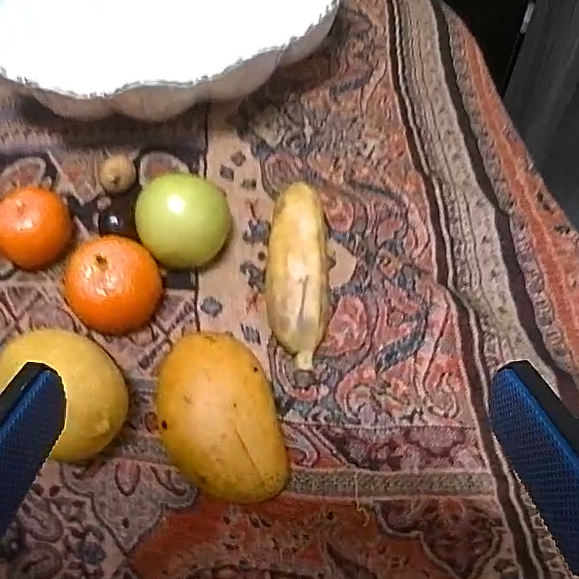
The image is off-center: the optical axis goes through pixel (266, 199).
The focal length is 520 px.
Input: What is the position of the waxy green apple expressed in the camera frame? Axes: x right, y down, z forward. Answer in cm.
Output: (-4.4, 0.4, 24.5)
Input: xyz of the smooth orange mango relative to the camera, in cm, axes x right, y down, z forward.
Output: (-2.0, 7.8, 19.0)
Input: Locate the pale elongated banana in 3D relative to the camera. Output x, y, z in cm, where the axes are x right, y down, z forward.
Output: (1.1, 2.9, 23.9)
